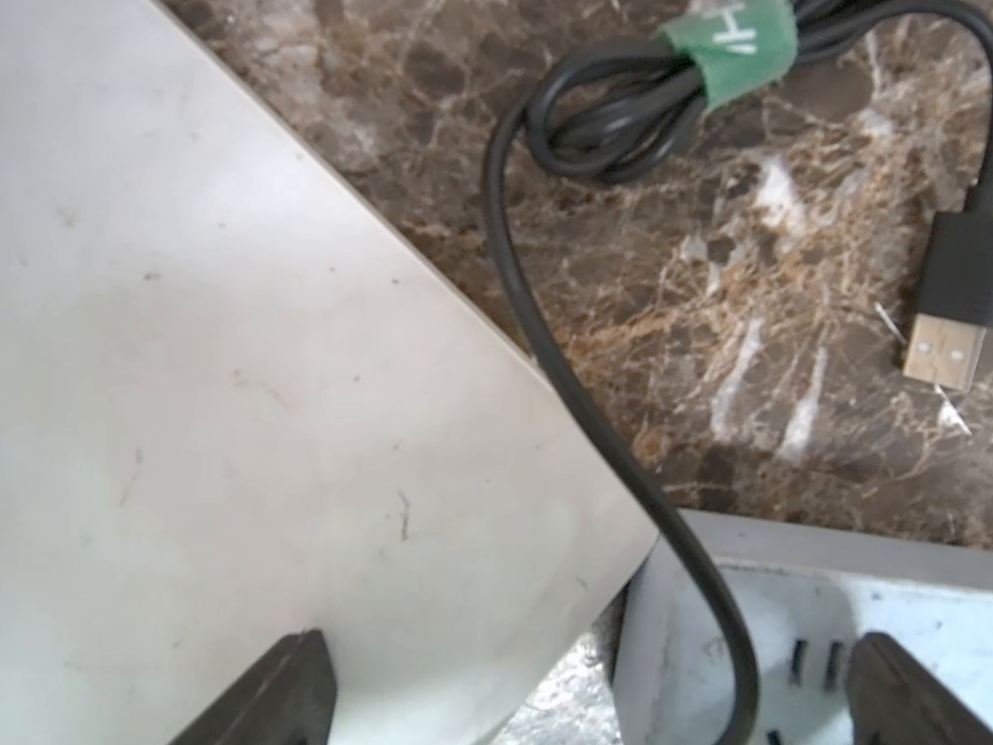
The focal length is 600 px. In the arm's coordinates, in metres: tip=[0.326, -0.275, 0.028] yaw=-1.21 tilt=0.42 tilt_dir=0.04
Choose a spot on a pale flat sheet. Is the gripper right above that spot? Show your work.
Pale flat sheet: pixel (60, 351)
Where the gripper would land: (573, 630)
Offset right in the picture ≈ -0.077 m
Offset up in the picture ≈ 0.047 m
Picture right, in the arm's axes = (cos(yaw), sin(yaw)) = (cos(-1.21), sin(-1.21)) = (0.353, -0.936)
Picture up, in the arm's axes = (-sin(yaw), cos(yaw)) = (0.936, 0.353)
Move = offset right × picture right + offset up × picture up = -0.077 × (0.353, -0.936) + 0.047 × (0.936, 0.353) = (0.017, 0.089) m
Target = tip + move = (0.326, -0.275) + (0.017, 0.089) = (0.343, -0.186) m
Length of the move = √(0.017² + 0.089²) = 0.091 m
Lined up (within 0.02 m)? 0.091 ≥ 0.02, so no
